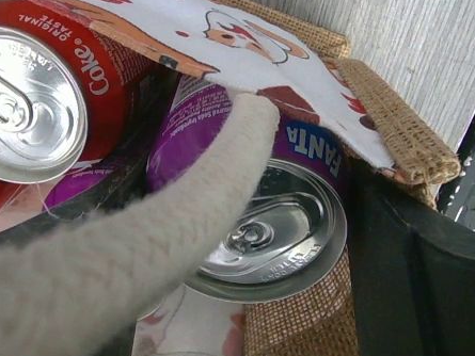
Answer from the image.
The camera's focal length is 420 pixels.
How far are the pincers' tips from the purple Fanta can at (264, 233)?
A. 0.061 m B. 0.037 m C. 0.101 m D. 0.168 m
B.
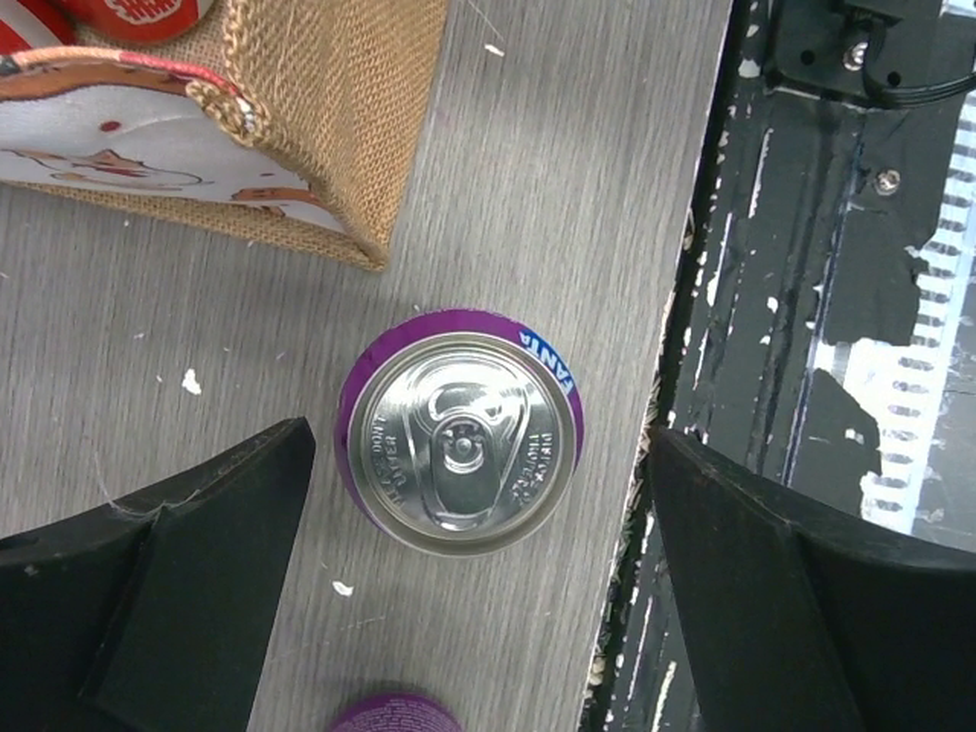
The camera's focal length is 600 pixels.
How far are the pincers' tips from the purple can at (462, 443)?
0.011 m
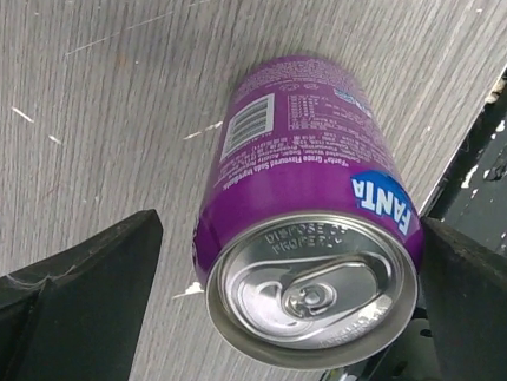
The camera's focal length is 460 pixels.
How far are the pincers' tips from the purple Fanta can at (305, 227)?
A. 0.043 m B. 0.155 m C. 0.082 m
A.
